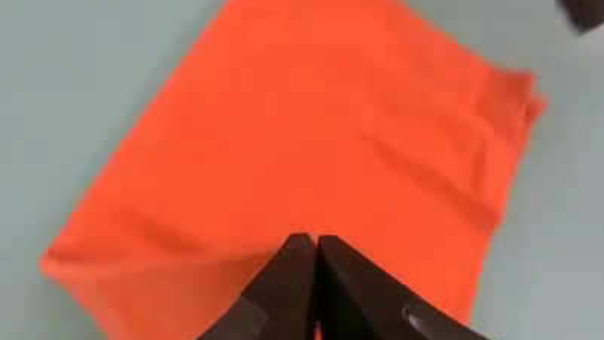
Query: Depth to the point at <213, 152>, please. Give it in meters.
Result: Roughly 0.301 meters.
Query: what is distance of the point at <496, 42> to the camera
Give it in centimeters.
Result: 41.5 centimeters.
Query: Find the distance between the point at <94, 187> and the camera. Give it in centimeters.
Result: It's about 26.2 centimeters away.
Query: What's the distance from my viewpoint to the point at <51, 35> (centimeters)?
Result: 27.6 centimeters from the camera.
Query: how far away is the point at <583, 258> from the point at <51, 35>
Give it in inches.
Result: 15.7 inches
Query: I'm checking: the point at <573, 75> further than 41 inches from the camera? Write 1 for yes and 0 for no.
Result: 0
